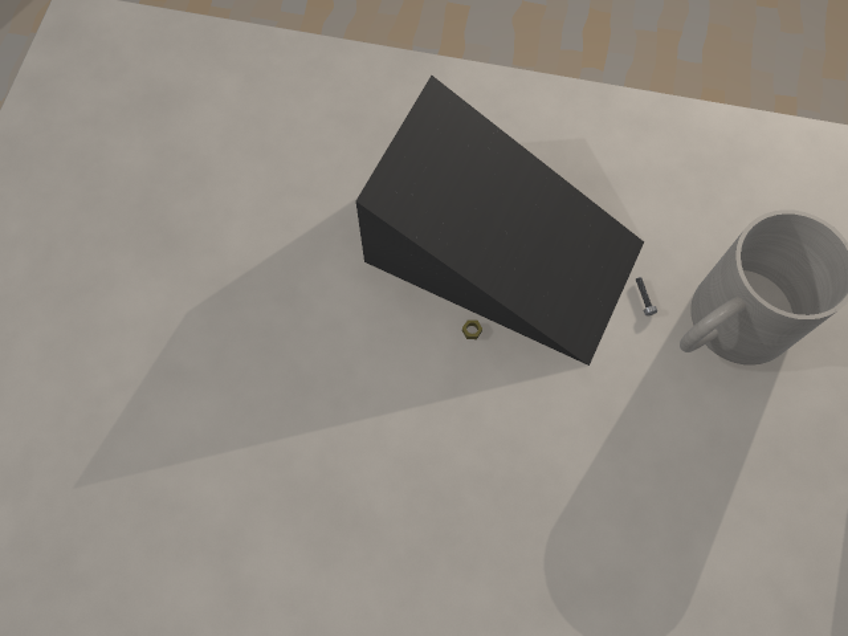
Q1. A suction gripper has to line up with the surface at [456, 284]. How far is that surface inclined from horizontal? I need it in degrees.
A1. 90

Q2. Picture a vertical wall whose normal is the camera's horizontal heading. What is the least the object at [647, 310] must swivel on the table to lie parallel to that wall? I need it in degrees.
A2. 76

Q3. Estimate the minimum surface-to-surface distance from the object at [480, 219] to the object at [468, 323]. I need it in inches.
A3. 0.3

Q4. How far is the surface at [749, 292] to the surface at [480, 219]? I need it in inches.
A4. 7.2

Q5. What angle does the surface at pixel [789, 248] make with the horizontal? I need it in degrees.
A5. 90

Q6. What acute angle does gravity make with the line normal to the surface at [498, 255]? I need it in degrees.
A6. 27

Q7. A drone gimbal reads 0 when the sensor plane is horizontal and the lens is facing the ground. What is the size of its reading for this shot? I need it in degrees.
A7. 21

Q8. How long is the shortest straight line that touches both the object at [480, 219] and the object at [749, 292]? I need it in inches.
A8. 1.9

